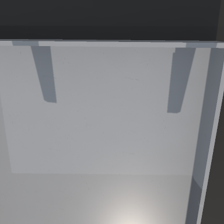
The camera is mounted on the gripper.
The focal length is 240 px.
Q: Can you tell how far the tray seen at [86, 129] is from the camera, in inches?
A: Approximately 6.6 inches.
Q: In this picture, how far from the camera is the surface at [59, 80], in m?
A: The camera is 0.158 metres from the surface at [59, 80].
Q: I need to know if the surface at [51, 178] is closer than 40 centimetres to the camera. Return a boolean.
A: True
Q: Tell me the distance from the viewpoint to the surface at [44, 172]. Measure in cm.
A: I'd say 18.3 centimetres.
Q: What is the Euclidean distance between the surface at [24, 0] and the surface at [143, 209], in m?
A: Looks like 0.173 metres.
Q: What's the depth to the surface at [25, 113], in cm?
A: The surface at [25, 113] sits about 16.7 centimetres away.
